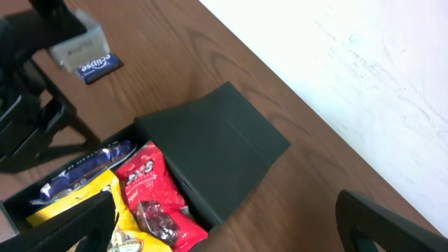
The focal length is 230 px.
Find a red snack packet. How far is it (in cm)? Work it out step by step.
Pixel: (152, 198)
Opposite edges: (134, 215), (177, 191)
Size in pixels = √((177 - 134)² + (215 - 191)²) = 49 px
True size ≈ 6.5 cm
Depth = focal length · true size / size in pixels = 230 · 6.5 / 49 = 30.5 cm
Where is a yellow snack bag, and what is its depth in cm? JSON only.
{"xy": [129, 240], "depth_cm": 27.8}
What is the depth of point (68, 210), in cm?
7.5
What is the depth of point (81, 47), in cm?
18.3
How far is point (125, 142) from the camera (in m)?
0.342
